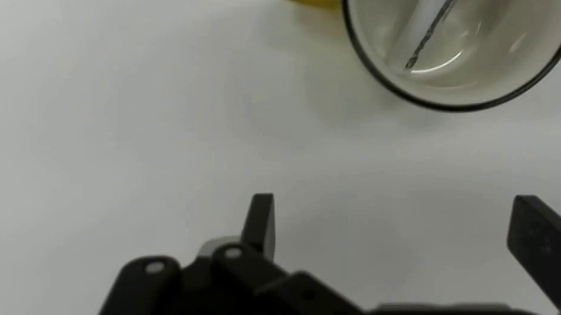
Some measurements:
Measured point to point, the mug near (531, 30) and the point at (23, 84) are 27.9cm apart.
For the mug near (531, 30) versus the point at (172, 49), closer to the camera is the mug near (531, 30).
Measured from the camera, the point at (196, 204) is 28.5cm away.
The range from the camera to the point at (23, 84) is 27.6cm.
The distance from the camera to the point at (142, 181) comes out to 28.4cm.
In this image, the depth of the point at (243, 268) is roughly 11.0cm.
